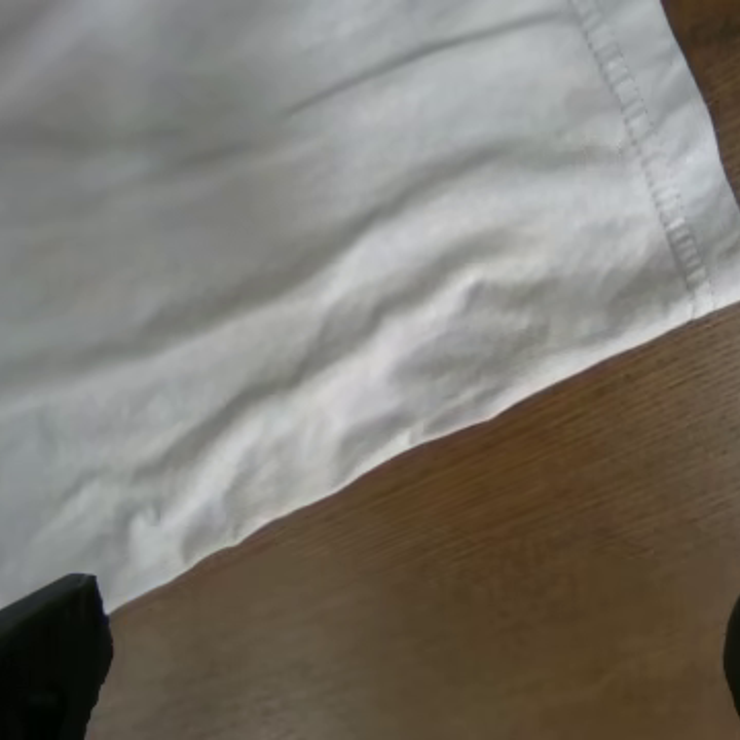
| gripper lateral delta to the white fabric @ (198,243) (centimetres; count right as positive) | -7.1 |
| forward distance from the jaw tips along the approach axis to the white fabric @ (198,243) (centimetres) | 13.8 |
